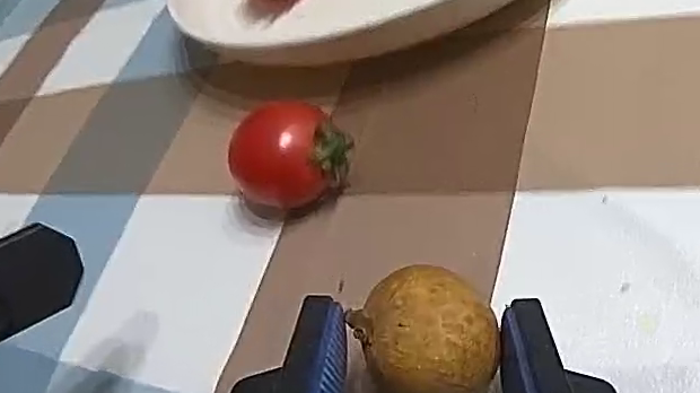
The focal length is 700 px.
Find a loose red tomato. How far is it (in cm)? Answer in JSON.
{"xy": [287, 155], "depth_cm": 17.8}
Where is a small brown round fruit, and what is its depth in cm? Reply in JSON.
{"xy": [430, 335], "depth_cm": 11.8}
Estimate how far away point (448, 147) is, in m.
0.189
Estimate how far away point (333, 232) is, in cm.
18.3
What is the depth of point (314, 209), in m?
0.192
